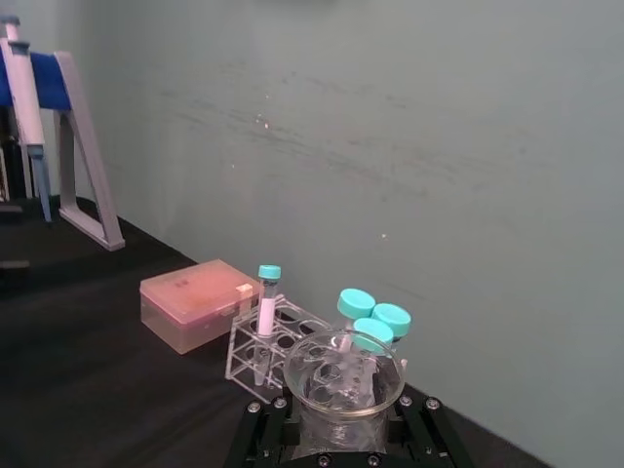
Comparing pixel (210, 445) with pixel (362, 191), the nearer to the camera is pixel (210, 445).
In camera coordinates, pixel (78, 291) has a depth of 48 cm.
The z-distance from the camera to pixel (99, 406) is 34 cm.
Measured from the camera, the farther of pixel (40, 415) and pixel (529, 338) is pixel (529, 338).
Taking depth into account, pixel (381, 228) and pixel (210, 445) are 50 cm apart.
